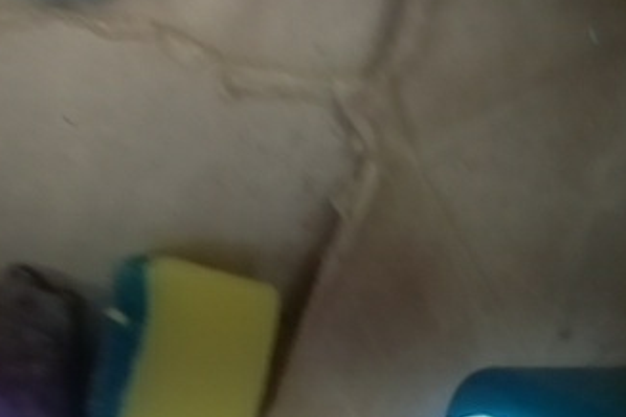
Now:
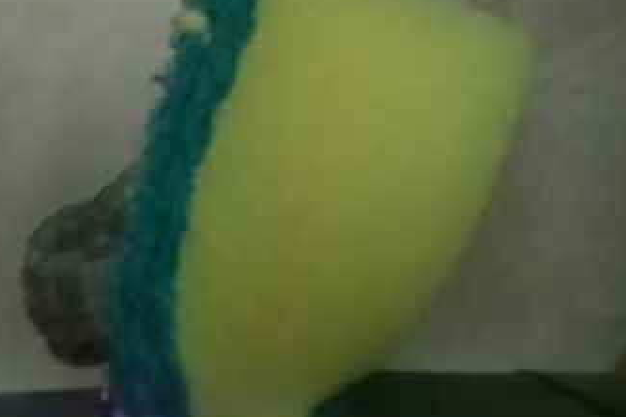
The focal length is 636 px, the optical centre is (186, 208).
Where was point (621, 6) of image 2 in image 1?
[516, 85]
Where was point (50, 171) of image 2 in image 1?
out of view
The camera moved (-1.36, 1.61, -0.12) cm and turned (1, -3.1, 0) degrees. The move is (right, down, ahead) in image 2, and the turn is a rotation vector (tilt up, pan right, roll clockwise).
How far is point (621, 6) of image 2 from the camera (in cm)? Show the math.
In image 1: (516, 85)
Lens distortion: too large to triangulate
Depth by eye ≈ 10.8 cm
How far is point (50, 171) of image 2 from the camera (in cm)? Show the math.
In image 1: out of view, so can't triangulate
Depth by eye ≈ 12.0 cm
